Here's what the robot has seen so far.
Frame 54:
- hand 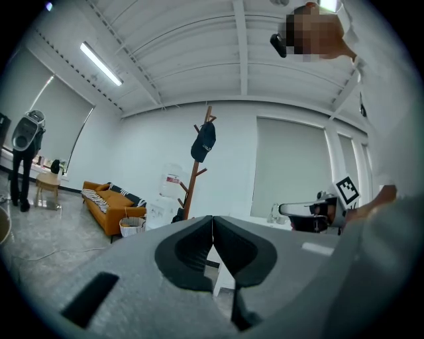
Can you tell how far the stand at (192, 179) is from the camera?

Around 0.62 m.

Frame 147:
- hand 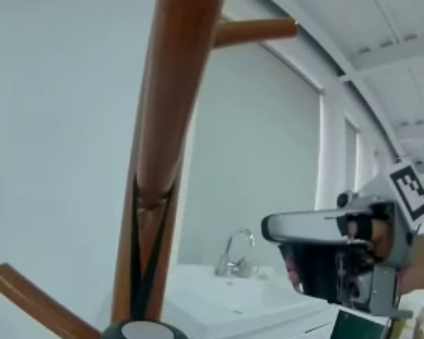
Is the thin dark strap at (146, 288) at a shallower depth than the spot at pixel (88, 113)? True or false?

True.

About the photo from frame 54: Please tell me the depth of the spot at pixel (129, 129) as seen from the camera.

Around 2.34 m.

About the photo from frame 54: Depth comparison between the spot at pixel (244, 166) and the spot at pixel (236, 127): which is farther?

The spot at pixel (236, 127).

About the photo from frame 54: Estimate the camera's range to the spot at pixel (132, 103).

Around 2.14 m.

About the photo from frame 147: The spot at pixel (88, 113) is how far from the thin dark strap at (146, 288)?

Around 0.92 m.

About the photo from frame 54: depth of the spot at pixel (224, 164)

Around 1.44 m.

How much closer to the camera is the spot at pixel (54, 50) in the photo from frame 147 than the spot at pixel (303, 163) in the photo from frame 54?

0.50 m.

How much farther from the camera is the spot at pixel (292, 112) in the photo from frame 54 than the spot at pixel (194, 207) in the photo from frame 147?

0.26 m.

